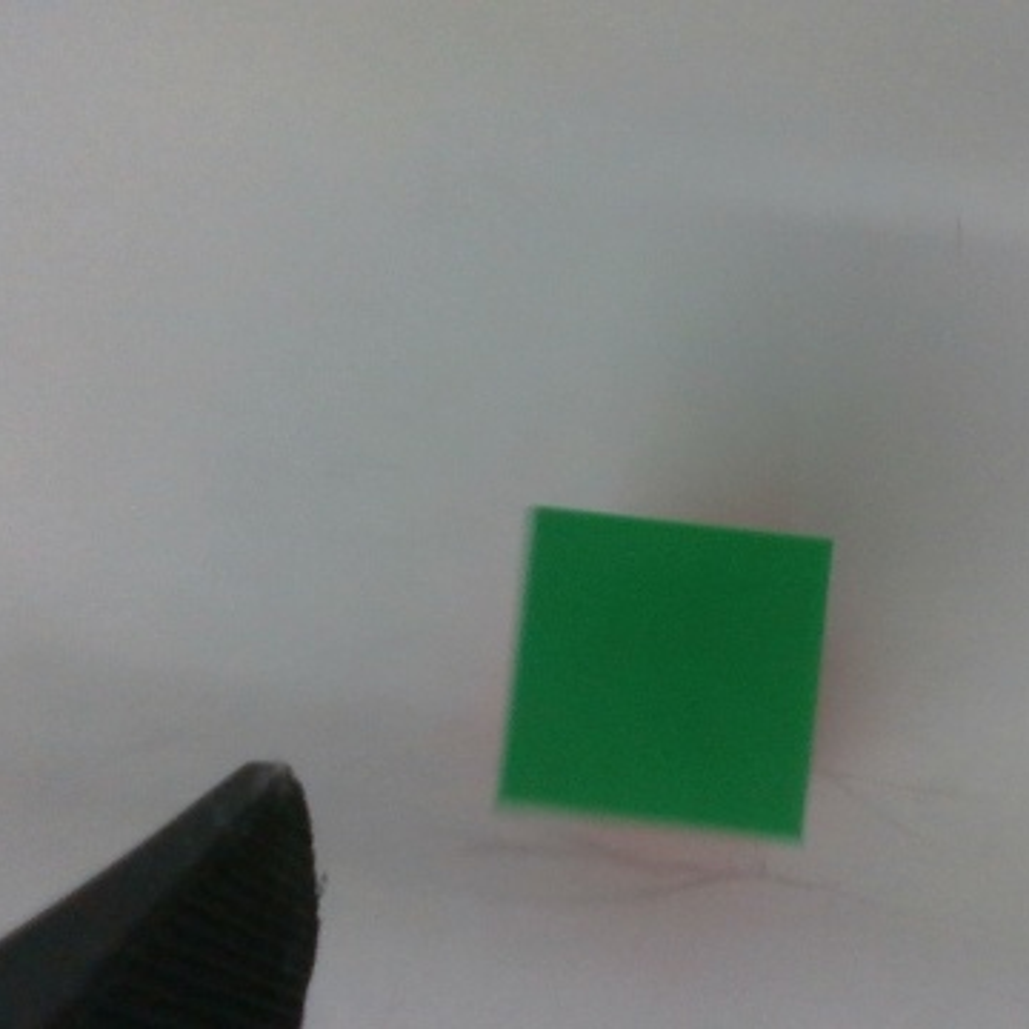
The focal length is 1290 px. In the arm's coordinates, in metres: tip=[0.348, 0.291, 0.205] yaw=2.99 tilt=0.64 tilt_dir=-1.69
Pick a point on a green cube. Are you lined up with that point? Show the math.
Green cube: pixel (675, 610)
Where the gripper would land if lowered vertically: (677, 890)
Offset right in the picture: about -0.001 m
Offset up in the picture: about 0.041 m
Picture right, in the arm's axes = (cos(yaw), sin(yaw)) = (cos(2.99), sin(2.99)) = (-0.989, 0.151)
Picture up, in the arm's axes = (-sin(yaw), cos(yaw)) = (-0.151, -0.989)
Move = offset right * picture right + offset up * picture up = -0.001 * (-0.989, 0.151) + 0.041 * (-0.151, -0.989) = (-0.005, -0.041) m
New position = tip + move = (0.348, 0.291) + (-0.005, -0.041) = (0.343, 0.250) m
Length of the move = sqrt((-0.005)^2 + (-0.041)^2) = 0.041 m
Lined up (within 0.02 m)? 0.041 >= 0.02, so no
